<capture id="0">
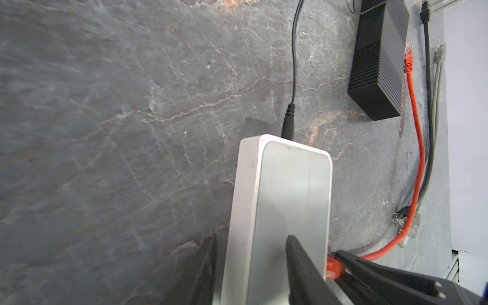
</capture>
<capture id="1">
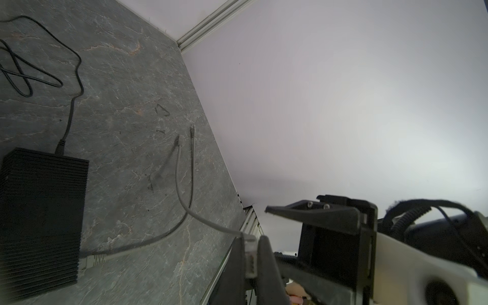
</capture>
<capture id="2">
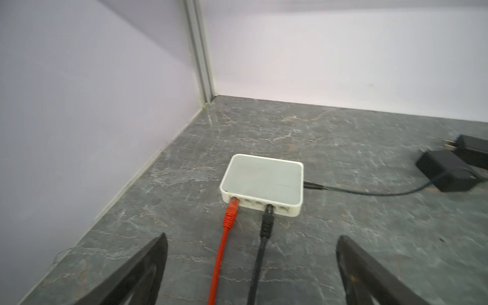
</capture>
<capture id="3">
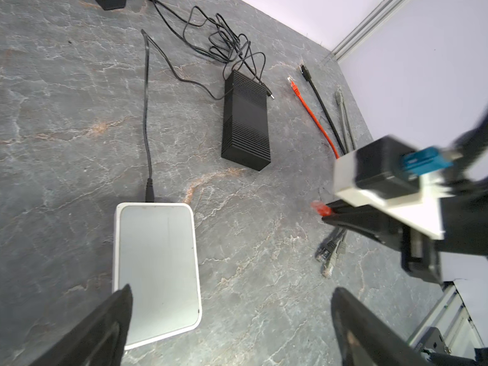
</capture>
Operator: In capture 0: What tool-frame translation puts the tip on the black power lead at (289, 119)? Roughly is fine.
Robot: right 0.03 m, up 0.05 m, forward 0.05 m
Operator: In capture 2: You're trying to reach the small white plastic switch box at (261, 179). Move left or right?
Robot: right
